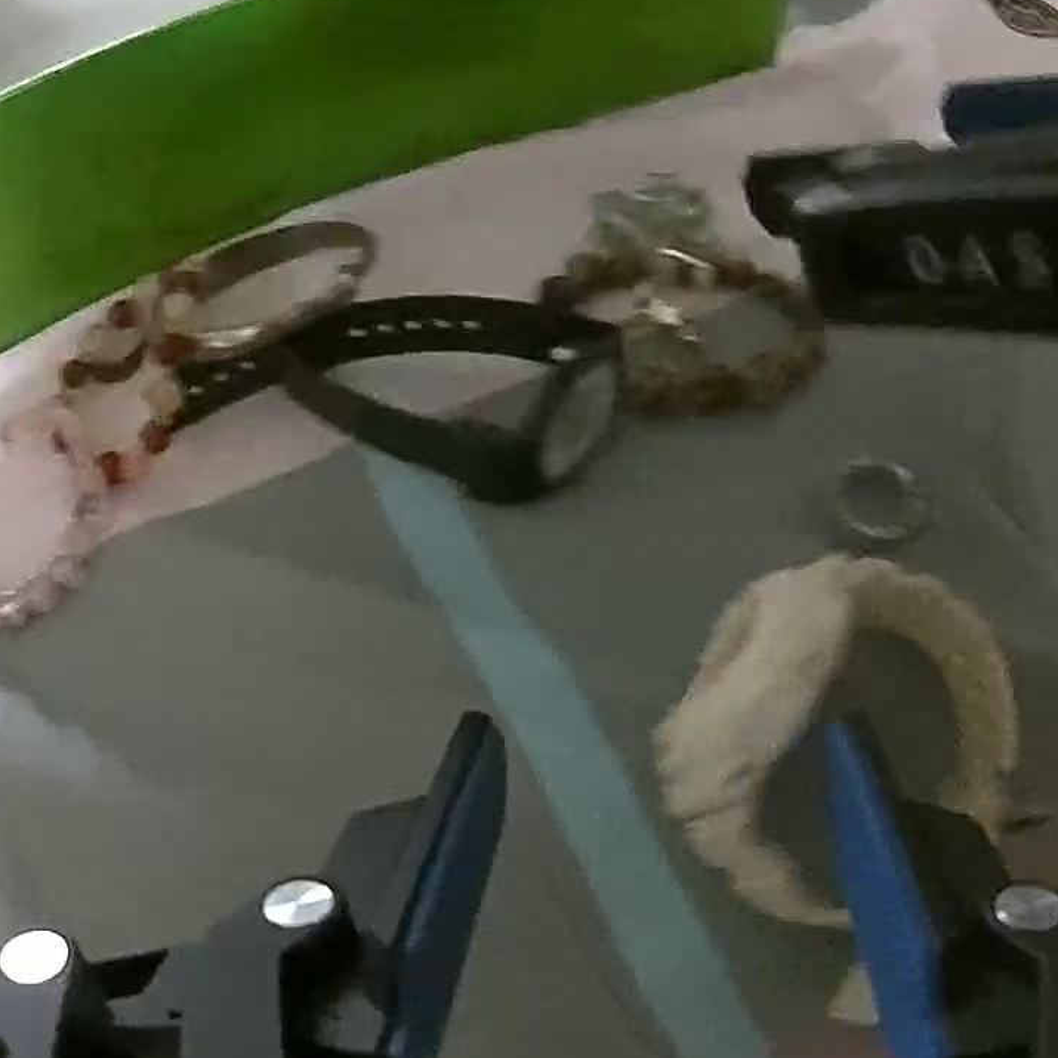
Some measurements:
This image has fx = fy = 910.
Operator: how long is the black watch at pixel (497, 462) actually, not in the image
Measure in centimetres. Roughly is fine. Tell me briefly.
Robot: It measures roughly 8 centimeters.
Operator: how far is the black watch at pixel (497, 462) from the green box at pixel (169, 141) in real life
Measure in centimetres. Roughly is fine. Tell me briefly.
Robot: They're about 12 centimeters apart.
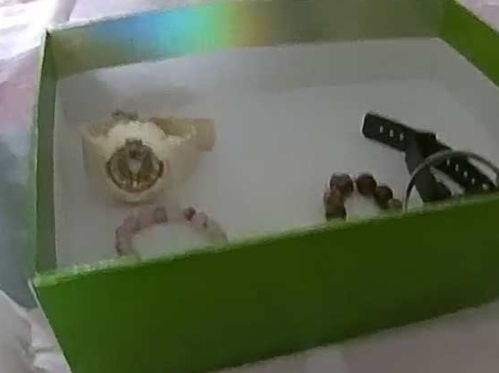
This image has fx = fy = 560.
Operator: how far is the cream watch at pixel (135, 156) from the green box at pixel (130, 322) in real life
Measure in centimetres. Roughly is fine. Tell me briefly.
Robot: They're about 12 centimeters apart.
